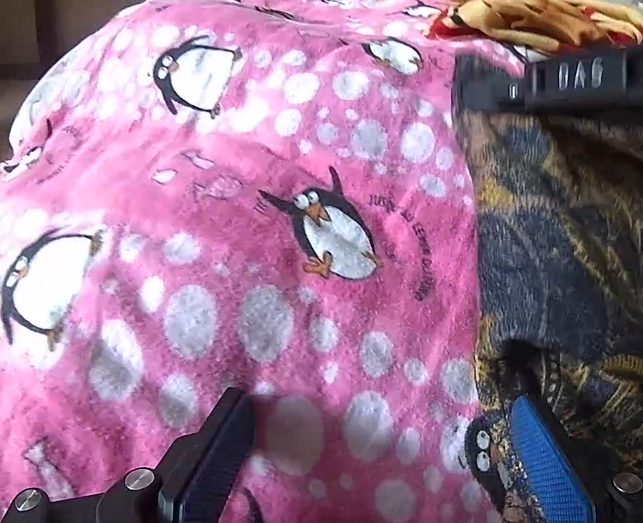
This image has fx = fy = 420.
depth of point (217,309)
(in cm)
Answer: 12.8
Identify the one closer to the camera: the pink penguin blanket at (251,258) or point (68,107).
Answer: pink penguin blanket at (251,258)
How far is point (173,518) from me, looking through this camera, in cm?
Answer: 6.6
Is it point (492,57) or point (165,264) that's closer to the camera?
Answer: point (165,264)
